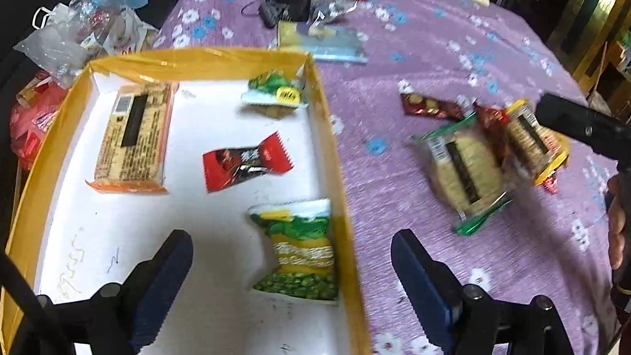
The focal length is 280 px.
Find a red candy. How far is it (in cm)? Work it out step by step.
Position in the image: (246, 161)
Opposite edges: (204, 174), (286, 151)
Span in the image = √((286 - 204)² + (174 - 151)²) = 85 px
Physical span ≈ 6.5 cm
Distance = focal length · physical span / span in the image = 280 · 6.5 / 85 = 21.4 cm
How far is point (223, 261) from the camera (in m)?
0.174
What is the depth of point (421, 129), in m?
0.267
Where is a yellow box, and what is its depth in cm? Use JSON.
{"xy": [326, 133], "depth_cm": 20.2}
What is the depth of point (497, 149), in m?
0.219
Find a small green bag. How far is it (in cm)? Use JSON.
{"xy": [278, 91], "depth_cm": 22.6}
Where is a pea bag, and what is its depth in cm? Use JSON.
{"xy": [298, 251], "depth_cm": 15.9}
